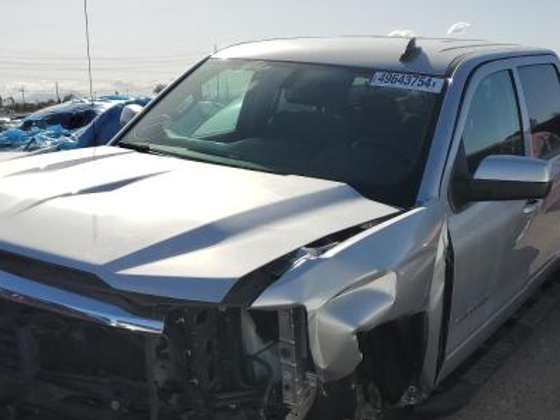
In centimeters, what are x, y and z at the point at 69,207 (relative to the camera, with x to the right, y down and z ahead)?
(-73, -1, 250)

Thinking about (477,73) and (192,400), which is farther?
(477,73)

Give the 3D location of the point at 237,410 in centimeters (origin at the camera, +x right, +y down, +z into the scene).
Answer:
(-13, 62, 221)

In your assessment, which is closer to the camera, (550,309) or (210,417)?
(210,417)

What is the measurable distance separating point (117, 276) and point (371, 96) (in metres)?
1.83

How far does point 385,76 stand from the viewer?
137 inches

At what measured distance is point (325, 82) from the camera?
3.59m

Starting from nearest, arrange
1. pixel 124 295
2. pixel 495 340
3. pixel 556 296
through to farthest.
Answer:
pixel 124 295, pixel 495 340, pixel 556 296

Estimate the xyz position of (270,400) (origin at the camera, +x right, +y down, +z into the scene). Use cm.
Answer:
(-3, 59, 221)

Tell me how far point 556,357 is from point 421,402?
172cm

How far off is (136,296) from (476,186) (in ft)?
5.40

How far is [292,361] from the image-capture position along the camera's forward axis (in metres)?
2.18

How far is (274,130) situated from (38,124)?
12695mm

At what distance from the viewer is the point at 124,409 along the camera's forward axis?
2.25m

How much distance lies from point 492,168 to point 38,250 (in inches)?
73.0

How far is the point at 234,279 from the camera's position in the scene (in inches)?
79.2

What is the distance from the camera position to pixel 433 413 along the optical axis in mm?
3374

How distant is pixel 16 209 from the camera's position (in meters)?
2.50

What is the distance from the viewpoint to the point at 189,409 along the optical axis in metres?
2.22

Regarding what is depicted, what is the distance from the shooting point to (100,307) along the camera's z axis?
6.89 feet

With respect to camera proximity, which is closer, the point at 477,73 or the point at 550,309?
the point at 477,73

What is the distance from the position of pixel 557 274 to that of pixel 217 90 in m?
3.41

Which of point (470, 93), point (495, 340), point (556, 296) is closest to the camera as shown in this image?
point (470, 93)
